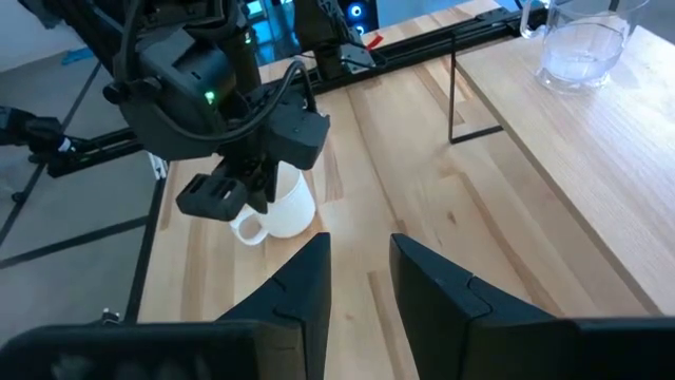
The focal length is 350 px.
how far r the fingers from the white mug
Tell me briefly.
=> My estimate: 35.3 cm.
